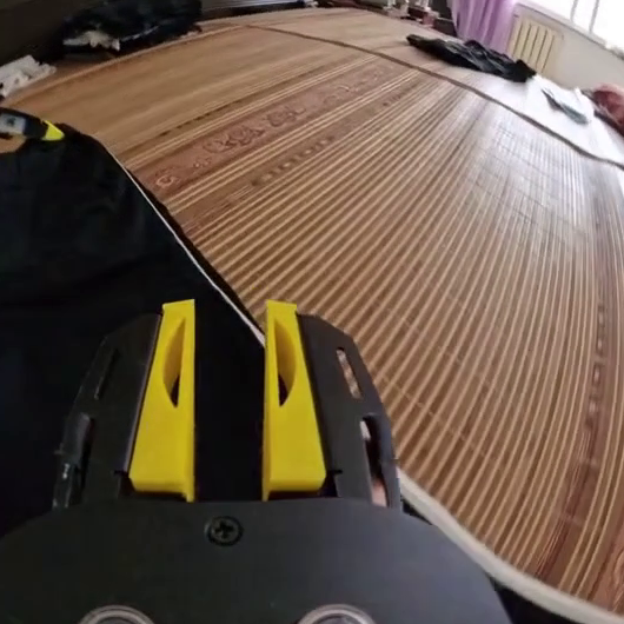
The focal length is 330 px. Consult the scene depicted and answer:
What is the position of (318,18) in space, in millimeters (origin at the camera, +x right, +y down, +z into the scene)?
(112, -1281, 1127)

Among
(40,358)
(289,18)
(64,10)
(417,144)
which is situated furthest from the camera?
(289,18)

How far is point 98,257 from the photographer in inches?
10.55

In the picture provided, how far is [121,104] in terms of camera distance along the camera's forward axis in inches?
18.91

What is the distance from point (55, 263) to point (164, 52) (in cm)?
80.8

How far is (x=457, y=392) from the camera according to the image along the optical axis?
0.926 ft

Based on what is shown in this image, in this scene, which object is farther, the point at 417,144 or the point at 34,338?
the point at 417,144

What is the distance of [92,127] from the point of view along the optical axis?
422 mm

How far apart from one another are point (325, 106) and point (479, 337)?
1.540 ft

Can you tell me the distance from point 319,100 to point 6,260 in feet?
1.894

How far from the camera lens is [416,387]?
10.99 inches

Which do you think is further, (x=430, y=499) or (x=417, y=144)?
(x=417, y=144)

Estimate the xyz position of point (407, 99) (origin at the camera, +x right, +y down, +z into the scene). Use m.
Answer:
(0.226, -0.430, 0.608)

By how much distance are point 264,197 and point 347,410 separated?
34.0cm

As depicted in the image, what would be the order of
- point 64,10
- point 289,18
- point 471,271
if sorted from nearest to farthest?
1. point 471,271
2. point 64,10
3. point 289,18

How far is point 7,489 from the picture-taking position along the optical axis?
0.154 metres

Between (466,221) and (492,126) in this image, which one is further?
(492,126)

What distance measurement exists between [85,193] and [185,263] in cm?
16.5

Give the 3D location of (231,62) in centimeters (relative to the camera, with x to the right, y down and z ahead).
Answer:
(-16.6, -60.0, 64.1)

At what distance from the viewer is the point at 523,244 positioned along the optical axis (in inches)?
16.02

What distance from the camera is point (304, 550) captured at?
4.7 centimetres

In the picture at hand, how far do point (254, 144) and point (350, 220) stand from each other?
194mm

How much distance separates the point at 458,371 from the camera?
0.293 m
